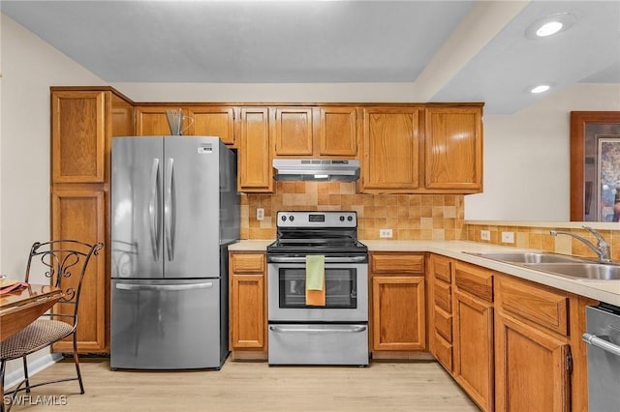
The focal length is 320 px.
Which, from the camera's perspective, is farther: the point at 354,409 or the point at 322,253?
the point at 322,253

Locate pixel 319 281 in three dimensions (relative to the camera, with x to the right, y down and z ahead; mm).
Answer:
(71, 585, 2449)

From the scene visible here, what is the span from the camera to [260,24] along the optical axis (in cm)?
224

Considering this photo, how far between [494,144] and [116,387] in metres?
3.85

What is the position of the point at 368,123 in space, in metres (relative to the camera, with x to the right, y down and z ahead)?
(0.55, -0.77, 2.96)

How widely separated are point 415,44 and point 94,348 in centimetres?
347

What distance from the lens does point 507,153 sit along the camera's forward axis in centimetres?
320

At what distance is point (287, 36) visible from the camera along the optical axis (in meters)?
2.38

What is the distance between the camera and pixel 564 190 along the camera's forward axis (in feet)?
10.2

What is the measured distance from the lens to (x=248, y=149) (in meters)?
2.96

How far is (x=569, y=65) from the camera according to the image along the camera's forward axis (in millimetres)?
2135

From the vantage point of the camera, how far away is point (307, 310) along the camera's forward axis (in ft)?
8.27

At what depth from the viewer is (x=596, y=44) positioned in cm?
184

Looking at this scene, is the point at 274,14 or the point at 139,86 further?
the point at 139,86

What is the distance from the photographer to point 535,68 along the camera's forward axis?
2193 millimetres

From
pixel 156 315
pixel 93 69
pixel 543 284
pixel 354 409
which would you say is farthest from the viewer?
pixel 93 69

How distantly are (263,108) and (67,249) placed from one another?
1991 millimetres

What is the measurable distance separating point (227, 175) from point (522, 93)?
2.57 meters

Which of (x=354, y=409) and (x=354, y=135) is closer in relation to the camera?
(x=354, y=409)

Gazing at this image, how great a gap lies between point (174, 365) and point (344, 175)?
2.04 metres

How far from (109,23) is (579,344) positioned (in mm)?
3183

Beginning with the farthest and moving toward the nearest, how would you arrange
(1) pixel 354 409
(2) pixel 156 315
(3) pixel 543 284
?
(2) pixel 156 315 → (1) pixel 354 409 → (3) pixel 543 284

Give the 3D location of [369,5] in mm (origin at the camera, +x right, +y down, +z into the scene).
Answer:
(379, -1279, 2025)
